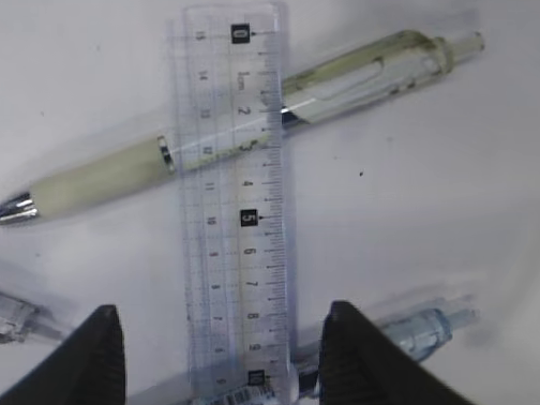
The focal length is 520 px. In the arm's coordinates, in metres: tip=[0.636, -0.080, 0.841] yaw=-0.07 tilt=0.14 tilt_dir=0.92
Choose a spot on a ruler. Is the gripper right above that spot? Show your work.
Ruler: at (237, 240)
Spot straight below the gripper: (207, 247)
Error right in the image ≈ 0.009 m
Error up in the image ≈ 0.002 m
Image right, in the arm's axes = (cos(yaw), sin(yaw)) = (cos(-0.07), sin(-0.07)) = (0.998, -0.070)
Image up, in the arm's axes = (-sin(yaw), cos(yaw)) = (0.070, 0.998)
Move = error right * image right + error up * image up = 0.009 * (0.998, -0.070) + 0.002 * (0.070, 0.998) = (0.009, 0.001) m
New position = tip + move = (0.636, -0.080) + (0.009, 0.001) = (0.645, -0.079) m
Distance to move = sqrt(0.009^2 + 0.001^2) = 0.009 m
Lined up (within 0.02 m)? 0.009 < 0.02, so yes
